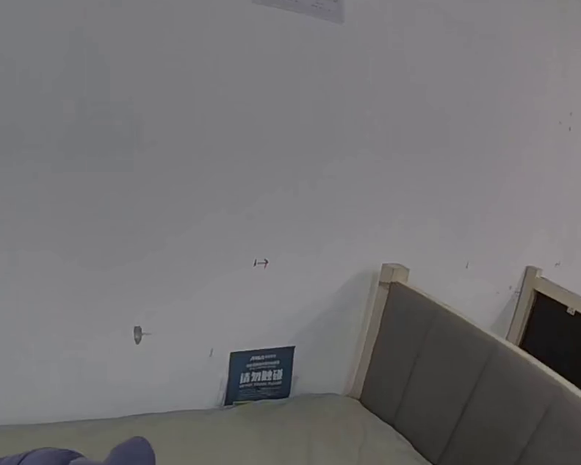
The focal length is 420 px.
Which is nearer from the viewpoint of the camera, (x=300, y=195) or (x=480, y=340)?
(x=480, y=340)

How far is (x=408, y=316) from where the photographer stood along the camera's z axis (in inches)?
37.24

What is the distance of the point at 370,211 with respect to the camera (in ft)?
3.444

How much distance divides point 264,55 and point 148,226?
432mm

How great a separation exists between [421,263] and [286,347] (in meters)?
0.462

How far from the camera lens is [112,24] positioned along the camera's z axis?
0.684 meters

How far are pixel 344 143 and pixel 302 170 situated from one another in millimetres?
130

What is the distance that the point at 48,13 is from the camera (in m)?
0.621

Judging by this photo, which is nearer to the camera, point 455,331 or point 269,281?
point 455,331

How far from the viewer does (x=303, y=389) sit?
1.069 metres

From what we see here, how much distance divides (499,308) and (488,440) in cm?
87.4

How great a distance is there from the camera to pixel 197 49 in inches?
30.46

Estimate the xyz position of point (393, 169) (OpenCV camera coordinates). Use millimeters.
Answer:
(265, -161, 1064)

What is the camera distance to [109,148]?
722mm

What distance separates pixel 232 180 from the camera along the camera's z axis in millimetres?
858

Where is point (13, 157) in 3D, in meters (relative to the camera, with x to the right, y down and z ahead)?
(-0.480, -0.157, 0.634)

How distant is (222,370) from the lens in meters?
0.936

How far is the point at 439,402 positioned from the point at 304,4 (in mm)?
871

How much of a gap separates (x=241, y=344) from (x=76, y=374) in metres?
0.385

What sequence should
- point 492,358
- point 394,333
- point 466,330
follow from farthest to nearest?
point 394,333
point 466,330
point 492,358

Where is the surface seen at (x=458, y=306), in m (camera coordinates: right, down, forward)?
(0.560, 0.210, 1.322)

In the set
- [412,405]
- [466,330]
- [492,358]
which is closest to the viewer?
[492,358]

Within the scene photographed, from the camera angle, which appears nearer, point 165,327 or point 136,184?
point 136,184
